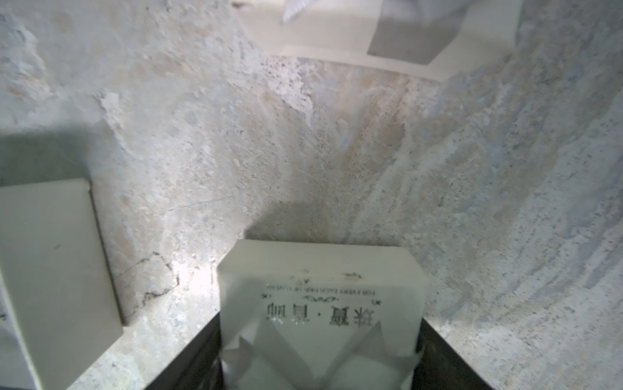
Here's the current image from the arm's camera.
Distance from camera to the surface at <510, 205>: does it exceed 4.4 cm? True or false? True.
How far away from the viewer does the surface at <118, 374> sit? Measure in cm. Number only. 12.2
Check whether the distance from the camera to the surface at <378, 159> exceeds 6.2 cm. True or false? True.
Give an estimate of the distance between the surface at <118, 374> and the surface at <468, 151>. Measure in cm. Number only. 20.4
